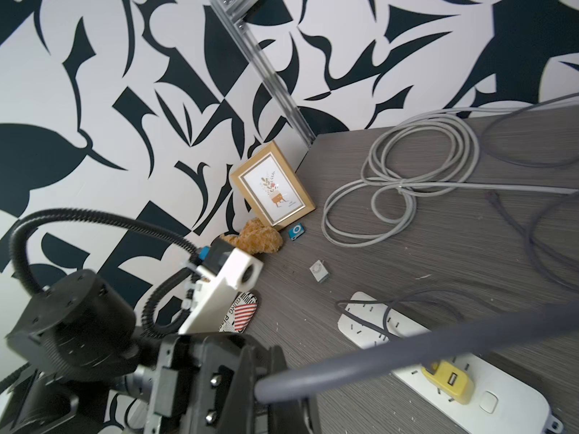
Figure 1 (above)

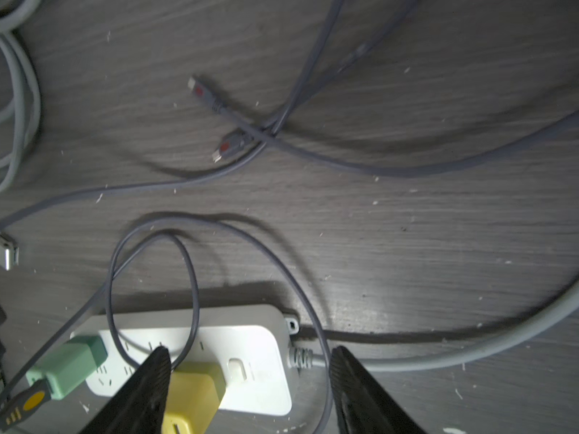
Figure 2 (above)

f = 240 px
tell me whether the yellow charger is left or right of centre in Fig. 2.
Left.
